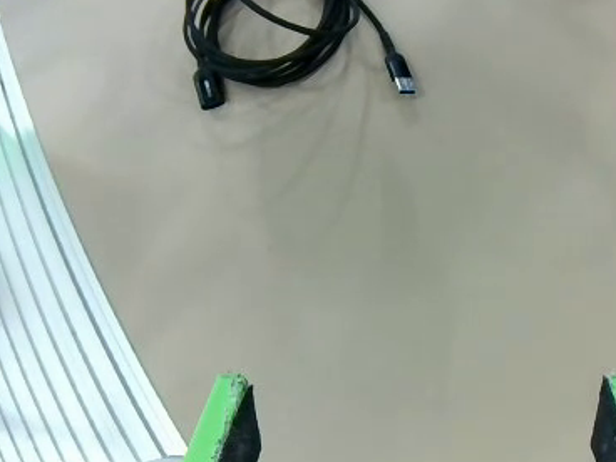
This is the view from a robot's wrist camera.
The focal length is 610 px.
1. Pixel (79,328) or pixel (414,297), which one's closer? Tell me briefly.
Pixel (414,297) is in front.
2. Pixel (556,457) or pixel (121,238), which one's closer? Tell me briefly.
Pixel (556,457) is in front.
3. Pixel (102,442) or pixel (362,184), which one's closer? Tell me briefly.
Pixel (362,184) is in front.
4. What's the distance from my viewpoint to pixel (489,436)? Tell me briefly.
That's 0.330 meters.
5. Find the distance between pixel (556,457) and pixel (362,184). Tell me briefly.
approx 0.211 meters
